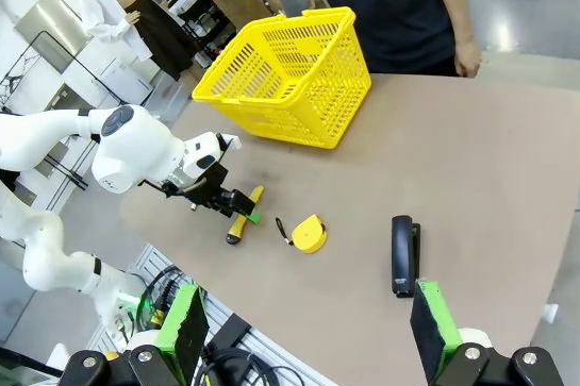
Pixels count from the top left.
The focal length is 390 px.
(1) Would the black stapler have to shift to the right or to the left to be centred horizontally in the shot?
Solution: Left
(2) In this photo, with respect to the small yellow tape measure, does the black stapler appear left or right?
Solution: Right
(3) Along the camera's axes, how far is it from the black stapler located at x=404, y=253 to the yellow-and-black utility knife located at x=242, y=220 in each of left/right, up/down and forward/back? Use millimetres.
Solution: 272 millimeters to the left; 12 millimeters up; 269 millimeters forward
